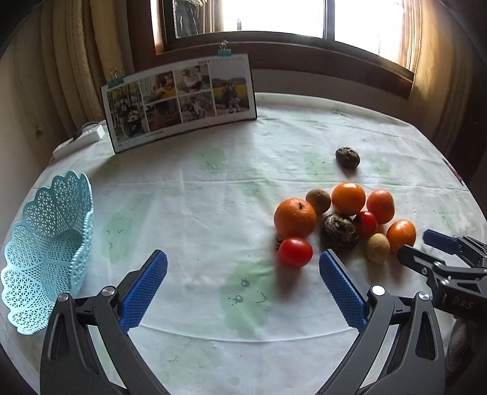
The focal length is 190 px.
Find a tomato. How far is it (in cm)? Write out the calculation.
Position in the image: (294, 252)
Endpoints: (291, 268), (298, 237)
Apparent size = √((298 − 291)² + (268 − 237)²) = 32 px
Physical size ≈ 2.5 cm
Distance from the camera = focal length × physical size / apparent size = 190 × 2.5 / 32 = 14.8 cm
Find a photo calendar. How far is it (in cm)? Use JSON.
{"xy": [180, 101], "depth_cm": 29.4}
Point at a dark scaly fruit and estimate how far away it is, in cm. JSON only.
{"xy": [339, 232], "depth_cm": 15.0}
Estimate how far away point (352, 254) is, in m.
0.154
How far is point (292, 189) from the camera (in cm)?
21.6
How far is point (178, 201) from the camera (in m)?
0.208
